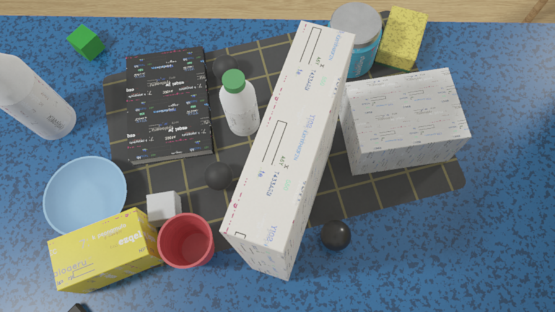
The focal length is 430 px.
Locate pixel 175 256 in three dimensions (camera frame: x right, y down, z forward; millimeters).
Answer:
(-137, 135, 575)

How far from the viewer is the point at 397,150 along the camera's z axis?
1.847ft

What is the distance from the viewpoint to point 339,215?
0.622m

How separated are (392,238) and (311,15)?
4.484 feet

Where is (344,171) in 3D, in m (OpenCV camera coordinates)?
(0.101, 0.023, 0.645)

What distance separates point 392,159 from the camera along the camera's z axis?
597 millimetres

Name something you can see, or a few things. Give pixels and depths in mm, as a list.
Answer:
- block (163, 207): 595 mm
- bottle (239, 103): 578 mm
- box (290, 151): 354 mm
- sponge (401, 39): 678 mm

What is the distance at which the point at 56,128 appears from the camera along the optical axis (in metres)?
0.657

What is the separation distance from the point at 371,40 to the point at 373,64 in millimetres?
98

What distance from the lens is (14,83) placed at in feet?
1.807

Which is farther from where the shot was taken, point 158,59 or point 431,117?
point 158,59

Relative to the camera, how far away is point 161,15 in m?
1.808

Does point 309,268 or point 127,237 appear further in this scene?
point 309,268

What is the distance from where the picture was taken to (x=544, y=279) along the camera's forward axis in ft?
1.906

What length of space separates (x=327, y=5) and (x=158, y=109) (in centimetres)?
132.0

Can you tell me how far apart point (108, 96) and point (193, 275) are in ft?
1.080

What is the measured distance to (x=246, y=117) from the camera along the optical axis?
61.5 centimetres
